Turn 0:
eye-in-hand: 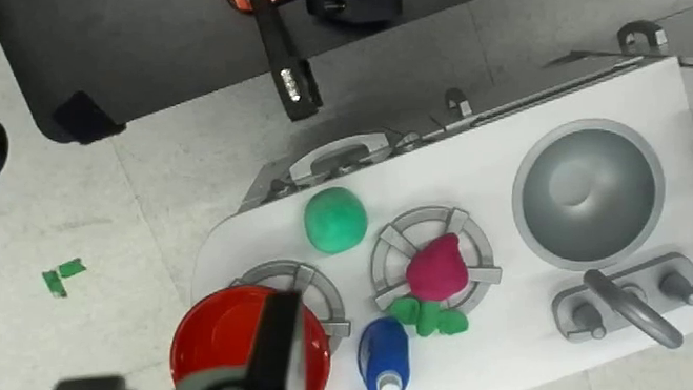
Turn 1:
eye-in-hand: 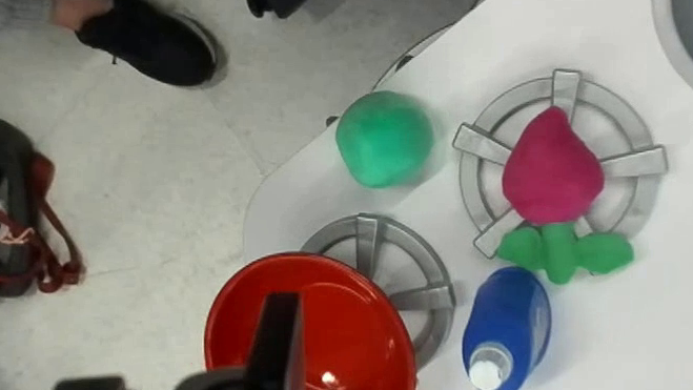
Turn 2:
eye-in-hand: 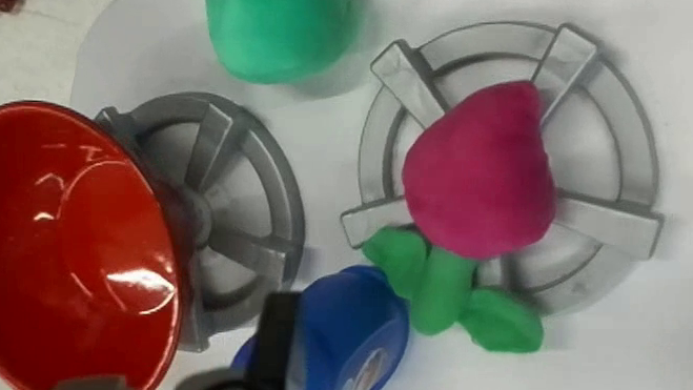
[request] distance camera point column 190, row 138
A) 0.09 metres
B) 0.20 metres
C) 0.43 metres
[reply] C)
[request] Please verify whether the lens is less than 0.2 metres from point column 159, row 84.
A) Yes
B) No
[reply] B)
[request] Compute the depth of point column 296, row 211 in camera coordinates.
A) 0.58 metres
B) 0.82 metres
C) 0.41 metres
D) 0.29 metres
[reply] C)
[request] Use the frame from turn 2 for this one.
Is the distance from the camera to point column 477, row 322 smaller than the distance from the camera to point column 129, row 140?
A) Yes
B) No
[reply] A)
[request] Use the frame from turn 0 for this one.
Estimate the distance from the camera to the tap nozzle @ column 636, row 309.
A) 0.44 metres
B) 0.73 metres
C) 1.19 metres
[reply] B)
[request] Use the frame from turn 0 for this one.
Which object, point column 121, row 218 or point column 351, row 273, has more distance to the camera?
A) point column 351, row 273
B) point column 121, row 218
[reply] B)
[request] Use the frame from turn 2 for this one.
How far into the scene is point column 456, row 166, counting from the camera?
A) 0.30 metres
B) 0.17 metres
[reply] A)
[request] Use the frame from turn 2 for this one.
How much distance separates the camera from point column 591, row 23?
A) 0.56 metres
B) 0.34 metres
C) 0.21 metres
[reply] B)
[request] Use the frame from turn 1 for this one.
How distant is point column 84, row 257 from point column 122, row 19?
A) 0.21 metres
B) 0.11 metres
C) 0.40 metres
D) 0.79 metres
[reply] C)
